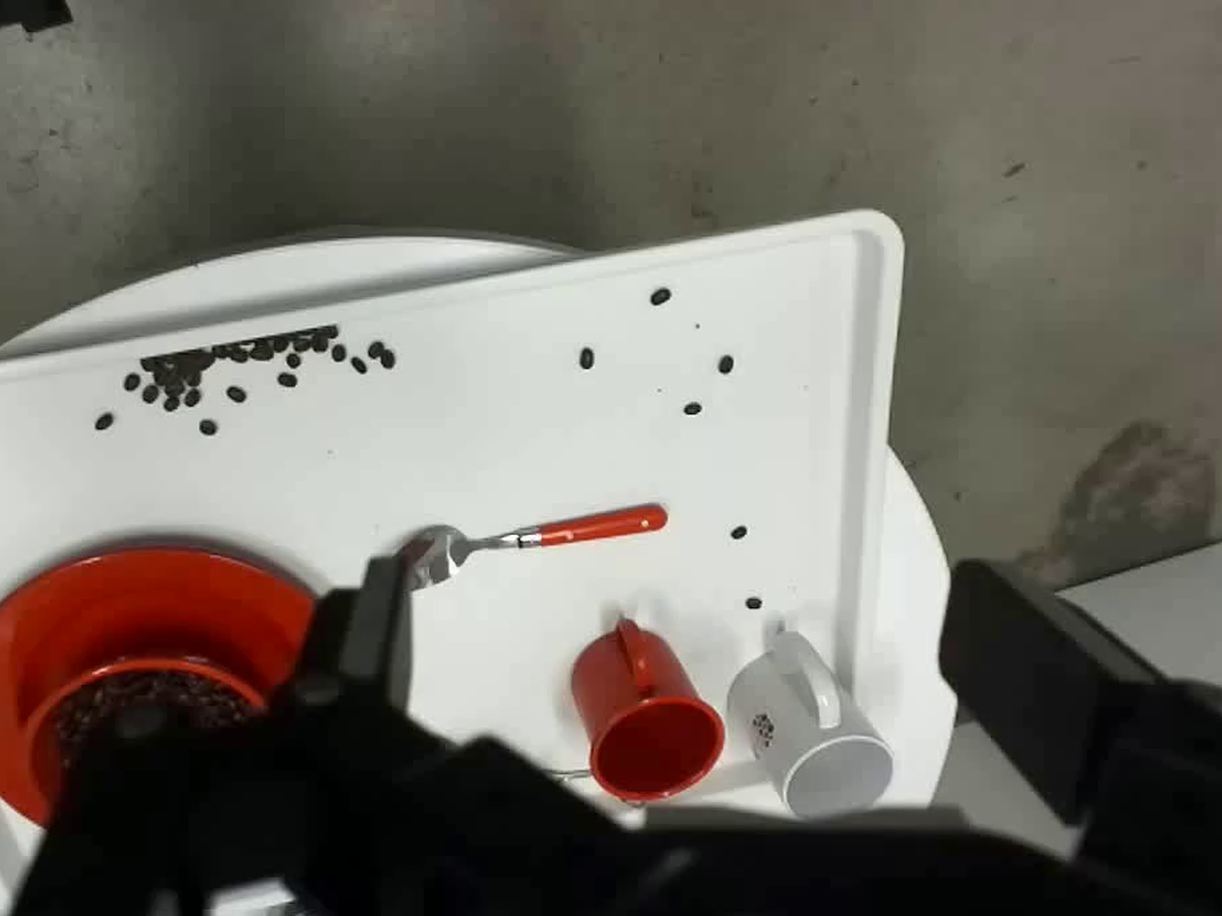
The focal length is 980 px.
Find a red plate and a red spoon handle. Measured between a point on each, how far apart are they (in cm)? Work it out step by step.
Red plate: pixel (146, 603), depth ≈ 60.0 cm
Red spoon handle: pixel (639, 519), depth ≈ 64.9 cm
Difference in the image plane ≈ 31.3 cm
Depth difference = 64.9 − 60.0 = 4.9 cm
Straight-line distance = √(difference in the image plane² + depth difference²) = √(31.3² + 4.9²) = 31.7 cm
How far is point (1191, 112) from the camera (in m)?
1.524
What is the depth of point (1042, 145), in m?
1.507
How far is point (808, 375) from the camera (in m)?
0.621
